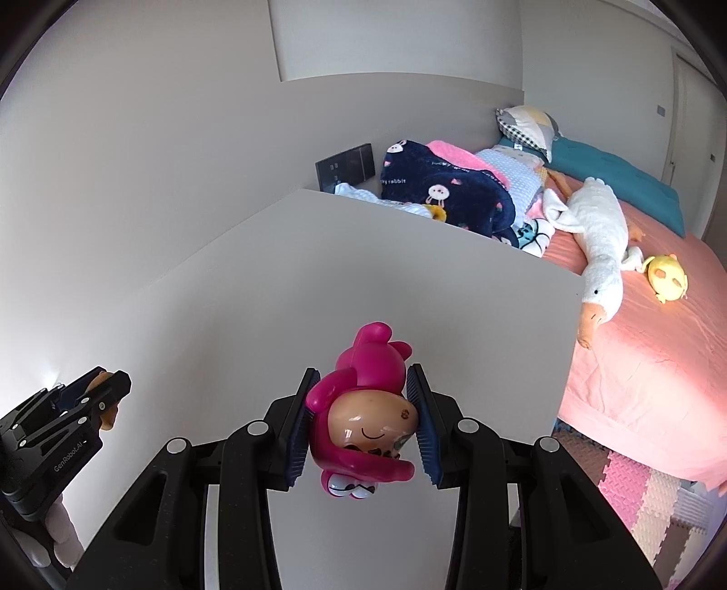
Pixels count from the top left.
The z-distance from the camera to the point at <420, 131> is 28.2 in.
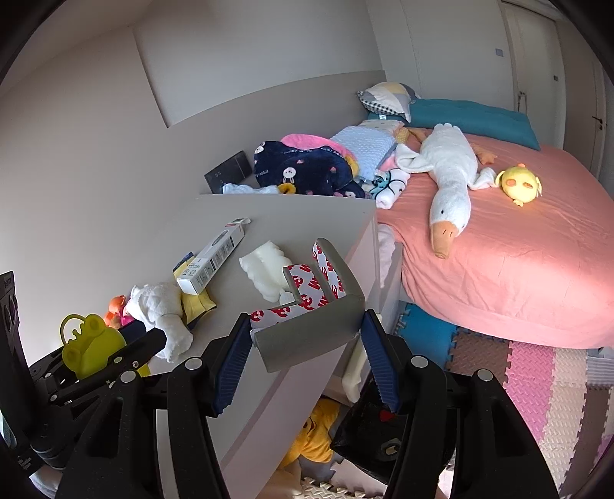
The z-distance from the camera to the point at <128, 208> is 17.3 in.
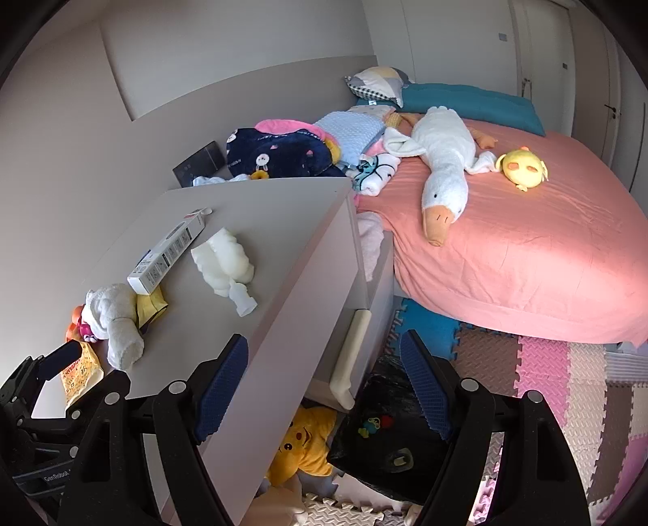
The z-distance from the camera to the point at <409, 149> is 32.2 in.
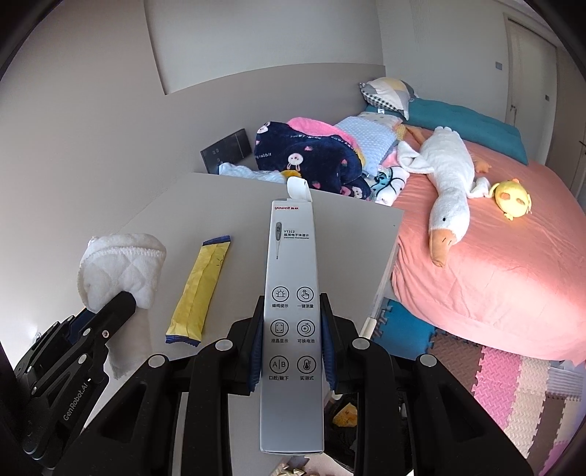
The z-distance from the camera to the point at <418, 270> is 26.0 in.
